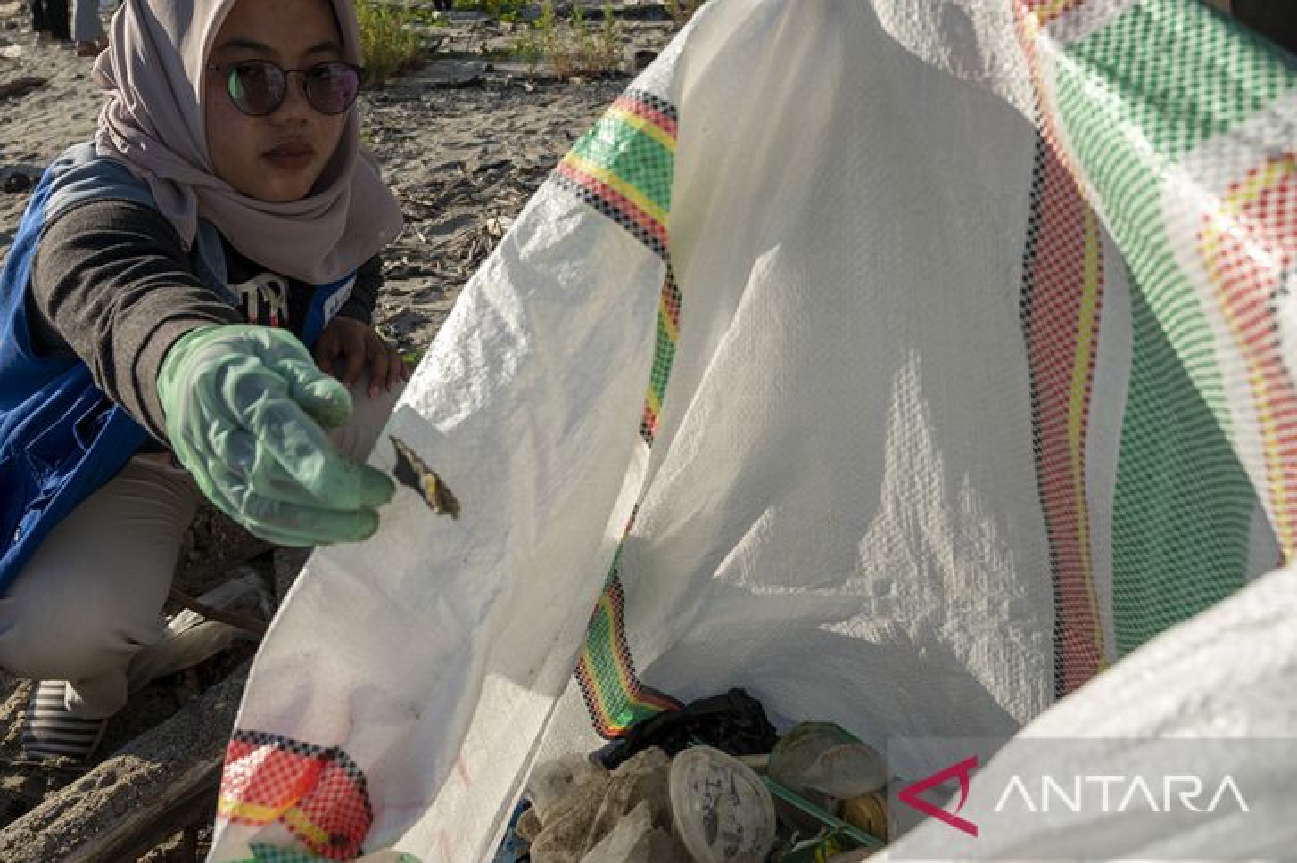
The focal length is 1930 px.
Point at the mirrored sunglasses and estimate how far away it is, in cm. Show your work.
Position in the image: (275, 86)
Endpoints: (211, 70), (357, 86)
Span in the image = √((357 - 211)² + (86 - 70)²) = 147 px
Physical span ≈ 15.5 cm
Depth = focal length × physical span / span in the image = 1930 × 15.5 / 147 = 203.5 cm
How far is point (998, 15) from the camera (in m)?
1.347
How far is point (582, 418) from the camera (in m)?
1.434
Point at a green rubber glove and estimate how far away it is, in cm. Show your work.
Position in the image: (266, 435)
Endpoints: (182, 336), (357, 539)
Span in the image = √((357 - 182)² + (539 - 336)²) = 268 px
Physical span ≈ 18.7 cm
Depth = focal length × physical span / span in the image = 1930 × 18.7 / 268 = 134.7 cm
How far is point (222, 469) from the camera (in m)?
1.378
